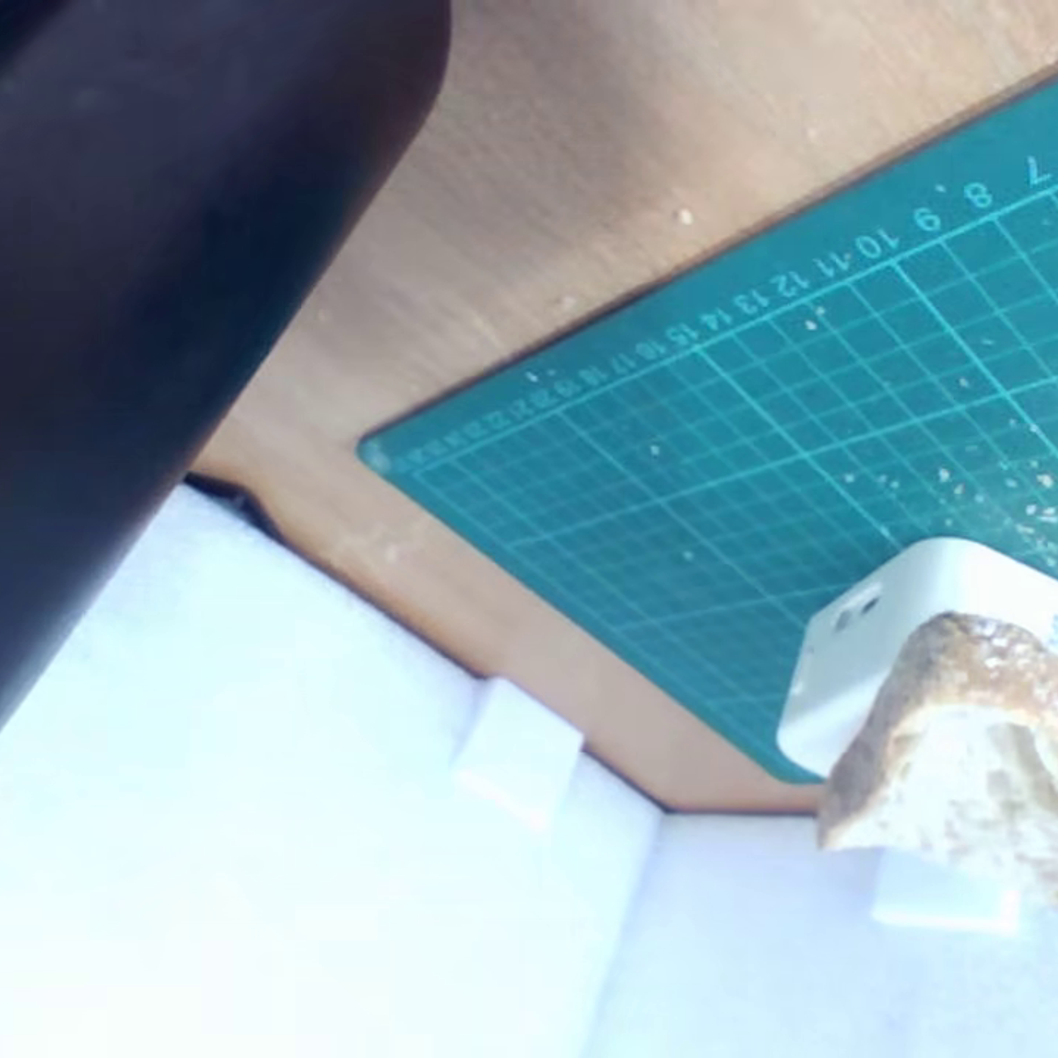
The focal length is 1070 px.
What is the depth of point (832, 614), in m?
0.44
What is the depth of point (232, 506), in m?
0.58
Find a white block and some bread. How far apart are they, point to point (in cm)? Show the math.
White block: pixel (522, 747), depth ≈ 64.7 cm
Bread: pixel (972, 781), depth ≈ 34.5 cm
Difference in the image plane ≈ 15.5 cm
Depth difference = 64.7 − 34.5 = 30.2 cm
Distance = √(difference in the image plane² + depth difference²) = √(15.5² + 30.2²) = 33.9 cm
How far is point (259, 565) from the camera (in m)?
0.59
